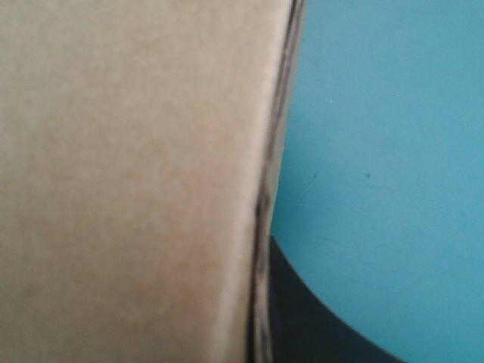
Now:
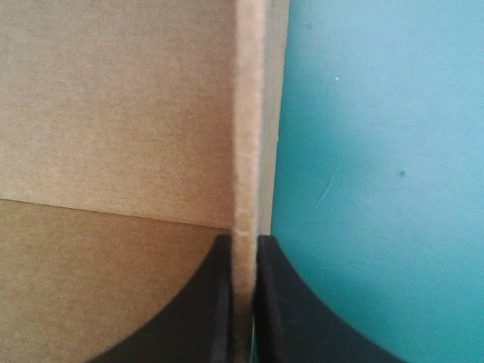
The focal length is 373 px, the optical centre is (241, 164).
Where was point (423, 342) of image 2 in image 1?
[370, 311]
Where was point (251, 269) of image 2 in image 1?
moved
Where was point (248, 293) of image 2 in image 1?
moved
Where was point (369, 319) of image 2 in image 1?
[331, 288]
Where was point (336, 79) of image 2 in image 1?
[330, 102]
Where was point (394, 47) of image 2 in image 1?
[371, 87]
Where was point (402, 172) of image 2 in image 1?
[368, 175]
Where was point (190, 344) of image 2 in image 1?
on the gripper
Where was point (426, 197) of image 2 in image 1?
[382, 196]
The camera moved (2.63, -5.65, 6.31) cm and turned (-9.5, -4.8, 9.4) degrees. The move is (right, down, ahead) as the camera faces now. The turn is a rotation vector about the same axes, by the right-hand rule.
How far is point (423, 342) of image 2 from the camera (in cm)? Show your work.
Match in image 1: (370, 311)
Lens distortion: small
Without the rotation = (370, 311) rotated by (9.5, 4.8, -9.4) degrees = (417, 223)
Parallax in y = 223 - 342 = -119 px
Pixels from centre = 223 - 164 = 59 px
Depth = (focal length * move down - pixels from centre * move ahead) / parallax = (373 * (-5.65) - 59 * 6.31) / (-119) = (-2107.45 - 372.29) / (-119) = -2479.74 / (-119) = 20.8 cm
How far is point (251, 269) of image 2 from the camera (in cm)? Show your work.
Match in image 1: it moved, so can't triangulate
Estimated depth: about 9.7 cm
